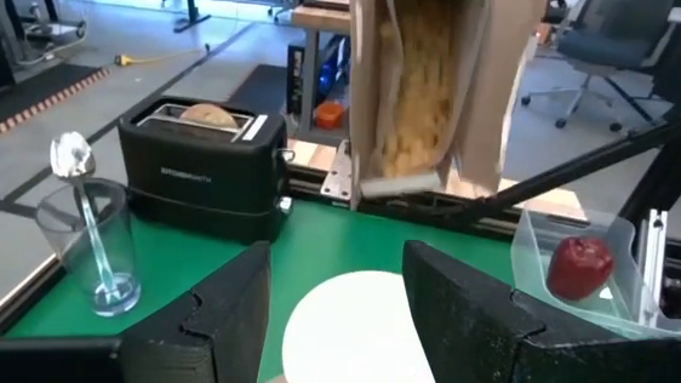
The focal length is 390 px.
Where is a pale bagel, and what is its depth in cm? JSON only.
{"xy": [207, 116], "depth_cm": 54.6}
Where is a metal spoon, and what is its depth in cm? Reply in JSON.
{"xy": [80, 199], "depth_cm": 42.7}
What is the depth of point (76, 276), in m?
0.420
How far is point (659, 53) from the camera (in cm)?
310.1
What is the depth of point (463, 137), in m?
0.236
